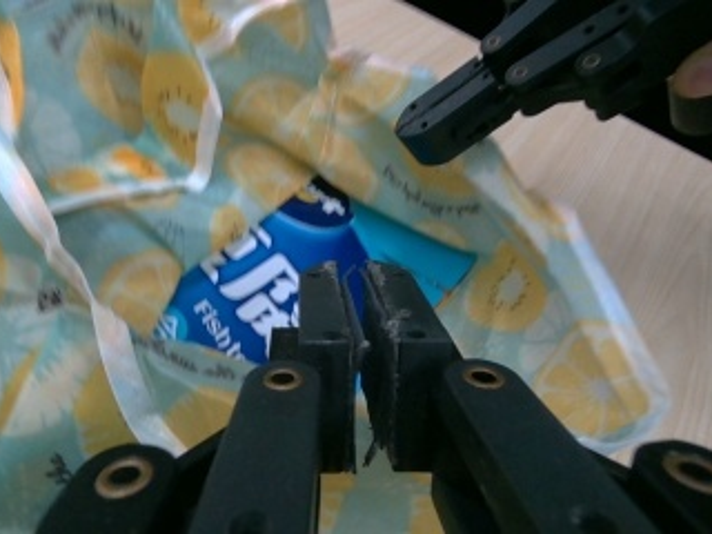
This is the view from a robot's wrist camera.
The spot at [381, 321] — depth? A rough figure will do. Reply in plain English.
87 mm from the camera.

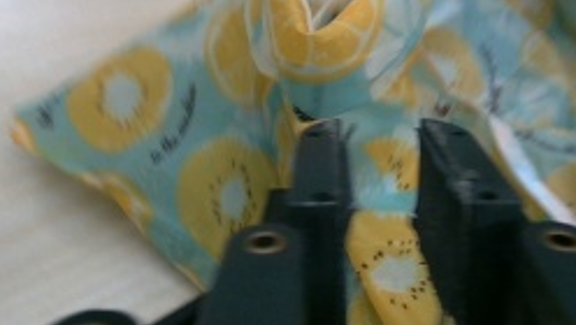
The spot at [66, 219] — depth? A rough figure will do. Reply in plain English.
223 mm from the camera.

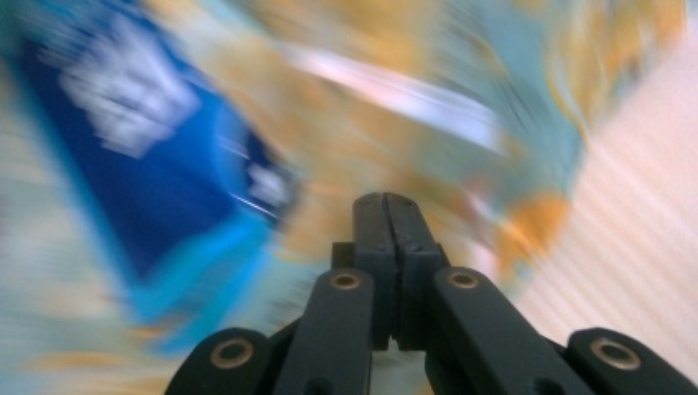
The spot at [237, 60] — depth? A rough figure will do. Reply in plain English.
138 mm from the camera.

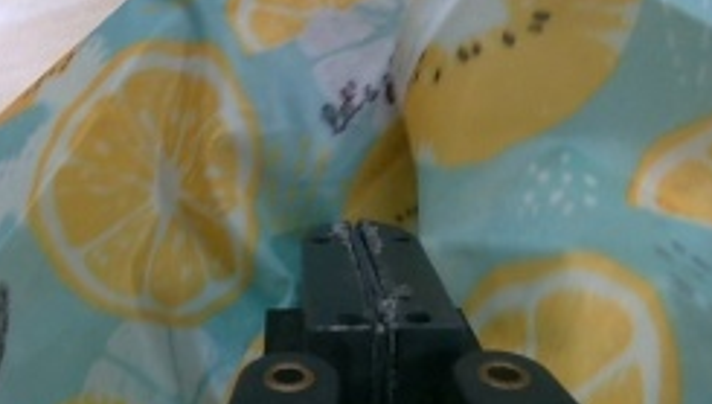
The spot at [443, 257] — depth? A rough figure will do. Reply in plain English.
110 mm from the camera.

